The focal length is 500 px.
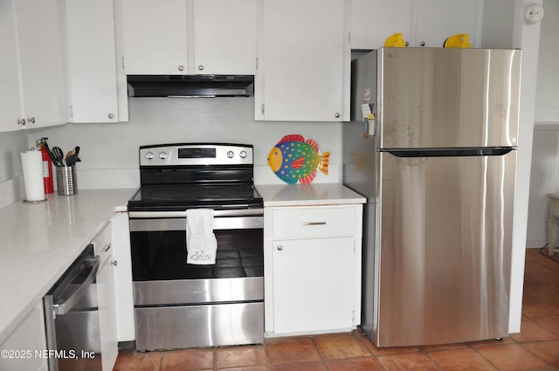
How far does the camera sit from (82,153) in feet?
10.7

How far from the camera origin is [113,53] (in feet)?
9.50

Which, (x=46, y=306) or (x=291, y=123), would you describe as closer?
(x=46, y=306)

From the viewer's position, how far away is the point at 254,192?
3043mm

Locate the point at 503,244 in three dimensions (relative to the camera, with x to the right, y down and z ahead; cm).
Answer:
(127, 34, 285)

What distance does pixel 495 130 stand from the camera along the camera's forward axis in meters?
2.73

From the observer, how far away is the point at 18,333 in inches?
51.6

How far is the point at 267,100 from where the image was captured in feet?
10.0

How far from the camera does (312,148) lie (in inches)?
136

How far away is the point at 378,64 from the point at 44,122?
5.66ft

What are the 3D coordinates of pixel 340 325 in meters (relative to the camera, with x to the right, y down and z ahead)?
(0.36, 0.84, 3.01)

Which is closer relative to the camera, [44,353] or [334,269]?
[44,353]

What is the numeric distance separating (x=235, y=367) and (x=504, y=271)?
161 cm

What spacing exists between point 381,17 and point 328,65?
17.4 inches

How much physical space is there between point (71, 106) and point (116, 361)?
147cm

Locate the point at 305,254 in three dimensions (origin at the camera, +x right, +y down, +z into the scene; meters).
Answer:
(0.15, 0.40, 2.91)

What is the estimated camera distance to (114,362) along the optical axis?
8.91 feet

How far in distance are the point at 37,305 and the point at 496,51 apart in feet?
8.05

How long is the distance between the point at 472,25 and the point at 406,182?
1.19 meters

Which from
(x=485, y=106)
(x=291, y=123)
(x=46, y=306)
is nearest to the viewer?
(x=46, y=306)

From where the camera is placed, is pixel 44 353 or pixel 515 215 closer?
pixel 44 353

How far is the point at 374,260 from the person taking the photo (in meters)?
2.83

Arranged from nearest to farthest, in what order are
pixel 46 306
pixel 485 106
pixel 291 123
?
1. pixel 46 306
2. pixel 485 106
3. pixel 291 123
